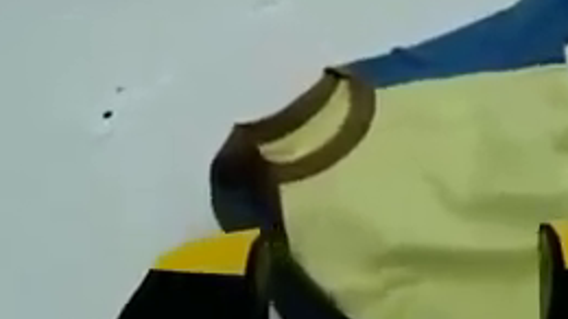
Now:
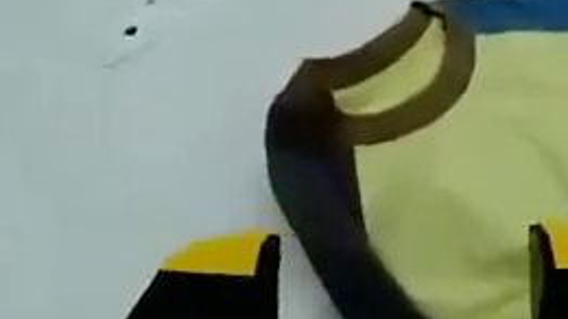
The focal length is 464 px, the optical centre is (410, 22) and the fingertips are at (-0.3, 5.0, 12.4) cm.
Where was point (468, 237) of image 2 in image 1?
[371, 245]
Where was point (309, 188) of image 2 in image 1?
[246, 219]
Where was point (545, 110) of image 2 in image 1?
[432, 141]
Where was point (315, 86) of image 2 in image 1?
[245, 144]
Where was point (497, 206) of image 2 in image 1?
[392, 219]
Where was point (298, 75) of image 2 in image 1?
[231, 137]
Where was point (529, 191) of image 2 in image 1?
[417, 204]
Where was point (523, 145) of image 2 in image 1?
[412, 170]
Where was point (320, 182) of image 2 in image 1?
[253, 214]
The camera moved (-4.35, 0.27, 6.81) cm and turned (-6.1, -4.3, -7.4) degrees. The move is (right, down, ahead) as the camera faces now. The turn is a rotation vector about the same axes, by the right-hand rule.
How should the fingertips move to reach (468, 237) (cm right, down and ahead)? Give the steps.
Match in image 1: (371, 245)
Lens distortion: too large to triangulate
Estimated depth ≈ 17.1 cm
Right of the camera ≈ 2.3 cm
Down from the camera ≈ 8.6 cm
Offset = (right, down, depth) − fingertips = (2.3, 8.6, 17.1) − (-0.3, 5.0, 12.4) = (2.6, 3.6, 4.7) cm
Would the fingertips close on that exact spot? no
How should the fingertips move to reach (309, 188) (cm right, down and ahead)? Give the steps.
Match in image 1: (246, 219)
Lens distortion: too large to triangulate
Estimated depth ≈ 16.8 cm
Right of the camera ≈ -3.9 cm
Down from the camera ≈ 6.4 cm
Offset = (right, down, depth) − fingertips = (-3.9, 6.4, 16.8) − (-0.3, 5.0, 12.4) = (-3.6, 1.4, 4.4) cm
Would the fingertips close on that exact spot? no
